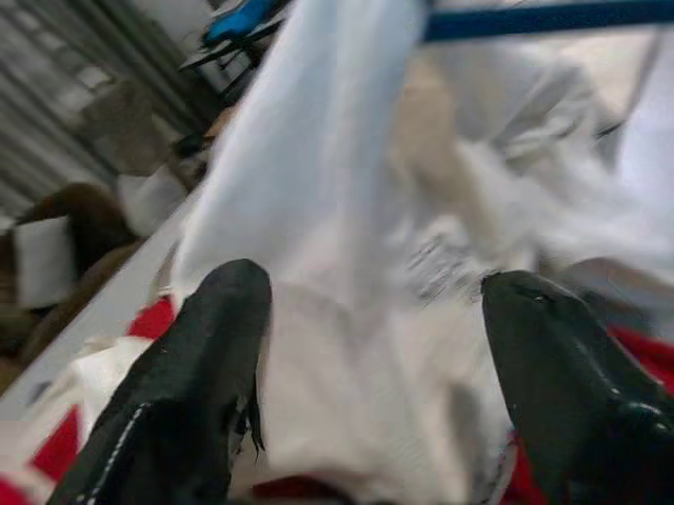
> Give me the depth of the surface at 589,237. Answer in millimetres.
That's 194 mm.
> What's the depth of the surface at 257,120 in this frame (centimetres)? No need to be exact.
Roughly 11 cm.
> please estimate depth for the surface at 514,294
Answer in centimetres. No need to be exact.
I'd say 9 cm.
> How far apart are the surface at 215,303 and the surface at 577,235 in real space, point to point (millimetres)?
Close to 177 mm.
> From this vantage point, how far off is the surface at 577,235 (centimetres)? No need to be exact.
The depth is 19 cm.
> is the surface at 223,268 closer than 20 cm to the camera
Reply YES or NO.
YES.
